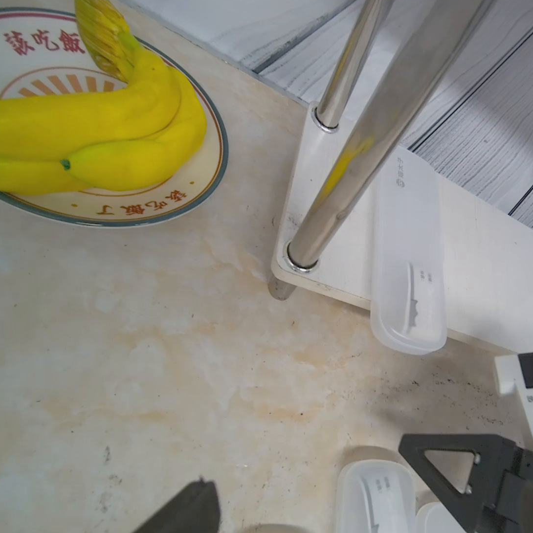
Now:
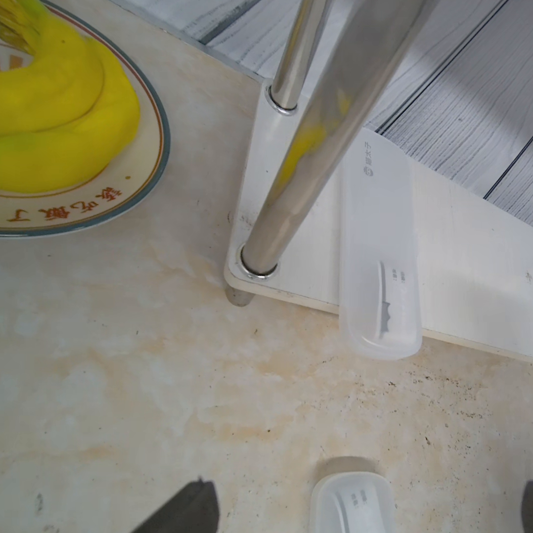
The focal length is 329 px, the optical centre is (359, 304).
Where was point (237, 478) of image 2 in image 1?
[272, 454]
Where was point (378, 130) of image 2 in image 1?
[410, 148]
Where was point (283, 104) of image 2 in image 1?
[326, 123]
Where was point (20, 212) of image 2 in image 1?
[106, 208]
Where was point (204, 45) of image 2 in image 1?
[256, 74]
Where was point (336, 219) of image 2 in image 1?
[369, 224]
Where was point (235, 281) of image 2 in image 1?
[280, 273]
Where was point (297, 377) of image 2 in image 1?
[328, 368]
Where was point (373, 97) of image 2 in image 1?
[418, 109]
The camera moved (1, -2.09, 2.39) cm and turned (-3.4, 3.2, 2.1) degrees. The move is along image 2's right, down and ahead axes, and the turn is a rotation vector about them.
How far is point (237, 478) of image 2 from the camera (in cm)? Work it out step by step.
In image 1: (272, 454)
Lens distortion: small, but non-square pixels can throw off triangulation
Depth ≈ 24.9 cm
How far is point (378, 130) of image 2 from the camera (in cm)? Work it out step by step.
In image 1: (410, 148)
Lens distortion: small, but non-square pixels can throw off triangulation
Depth ≈ 47.2 cm
